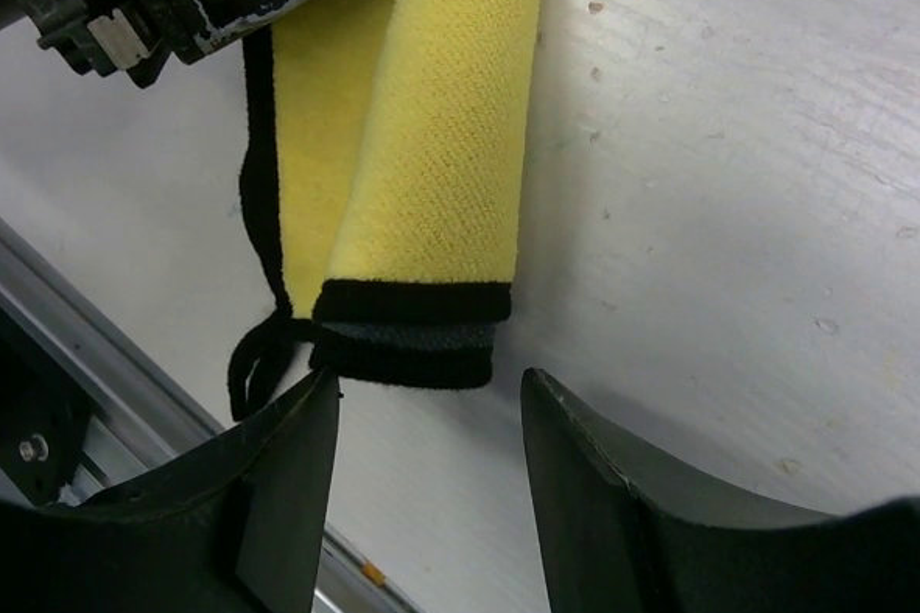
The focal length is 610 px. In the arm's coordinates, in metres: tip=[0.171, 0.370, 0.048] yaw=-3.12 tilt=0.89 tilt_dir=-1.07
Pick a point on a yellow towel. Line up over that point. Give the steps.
Yellow towel: at (382, 192)
Spot straight below the gripper: (428, 383)
Offset right in the image ≈ -0.006 m
Offset up in the image ≈ 0.046 m
Image right, in the arm's axes = (cos(yaw), sin(yaw)) = (cos(-3.12), sin(-3.12)) = (-1.000, -0.022)
Image up, in the arm's axes = (-sin(yaw), cos(yaw)) = (0.022, -1.000)
Move = offset right · image right + offset up · image up = -0.006 · (-1.000, -0.022) + 0.046 · (0.022, -1.000) = (0.007, -0.046) m
Target = tip + move = (0.171, 0.370) + (0.007, -0.046) = (0.178, 0.324) m
Distance to move = √(0.007² + (-0.046)²) = 0.047 m
Lined up before moving (within 0.02 m)? 0.047 ≥ 0.02, so no
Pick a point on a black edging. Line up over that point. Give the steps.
Black edging: at (354, 301)
Spot straight below the gripper: (428, 383)
Offset right in the image ≈ -0.011 m
Offset up in the image ≈ 0.021 m
Image right, in the arm's axes = (cos(yaw), sin(yaw)) = (cos(-3.12), sin(-3.12)) = (-1.000, -0.022)
Image up, in the arm's axes = (-sin(yaw), cos(yaw)) = (0.022, -1.000)
Move = offset right · image right + offset up · image up = -0.011 · (-1.000, -0.022) + 0.021 · (0.022, -1.000) = (0.011, -0.021) m
Target = tip + move = (0.171, 0.370) + (0.011, -0.021) = (0.182, 0.349) m
Distance to move = √(0.011² + (-0.021)²) = 0.024 m
Lined up before moving (within 0.02 m)? 0.024 ≥ 0.02, so no
